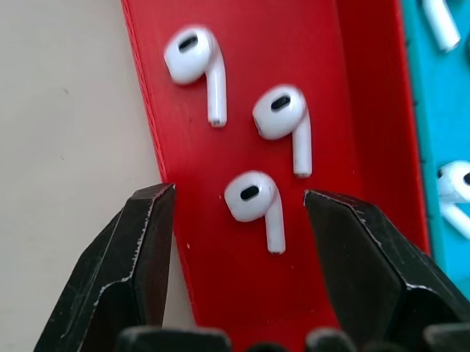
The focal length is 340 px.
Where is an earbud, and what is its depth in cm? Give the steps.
Location: (251, 195)
Edges: (243, 173), (274, 252)
Apparent span = √((274 − 243)² + (252 − 173)²) = 85 px
Real span ≈ 2.9 cm
Distance from the camera = focal length × real span / apparent span = 340 × 2.9 / 85 = 11.6 cm
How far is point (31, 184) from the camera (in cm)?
11.5
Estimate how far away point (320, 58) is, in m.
0.114
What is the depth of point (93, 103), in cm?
11.3
